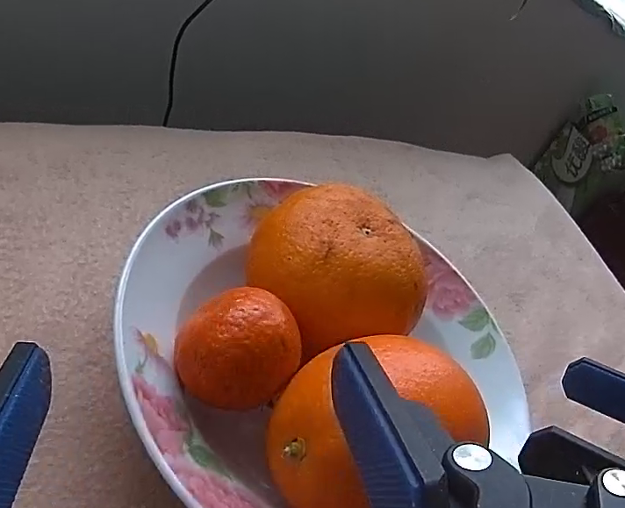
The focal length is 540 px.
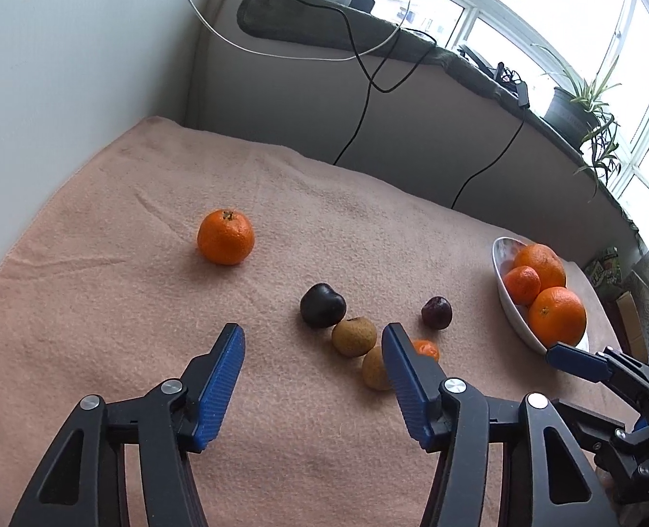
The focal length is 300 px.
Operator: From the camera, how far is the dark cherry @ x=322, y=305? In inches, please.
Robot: Approximately 6.7 inches.
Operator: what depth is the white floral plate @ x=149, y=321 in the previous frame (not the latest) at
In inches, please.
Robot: Approximately 6.7 inches.
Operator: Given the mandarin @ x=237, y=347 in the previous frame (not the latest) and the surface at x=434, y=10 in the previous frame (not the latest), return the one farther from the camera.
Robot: The surface at x=434, y=10 in the previous frame (not the latest).
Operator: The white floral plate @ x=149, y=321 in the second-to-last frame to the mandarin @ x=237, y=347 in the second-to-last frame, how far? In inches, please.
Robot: Approximately 1.4 inches.
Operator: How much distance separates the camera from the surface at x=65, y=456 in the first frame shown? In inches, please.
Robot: Approximately 5.8 inches.
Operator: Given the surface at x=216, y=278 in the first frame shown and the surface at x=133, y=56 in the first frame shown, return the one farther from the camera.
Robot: The surface at x=133, y=56 in the first frame shown.
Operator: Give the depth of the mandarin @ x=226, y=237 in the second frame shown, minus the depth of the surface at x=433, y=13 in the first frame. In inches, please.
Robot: -13.1 inches.
